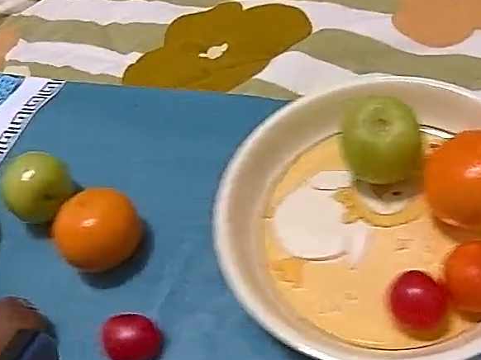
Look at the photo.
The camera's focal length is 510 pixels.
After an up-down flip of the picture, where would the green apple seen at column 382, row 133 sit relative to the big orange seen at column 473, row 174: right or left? left
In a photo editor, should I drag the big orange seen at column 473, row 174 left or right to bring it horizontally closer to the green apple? left
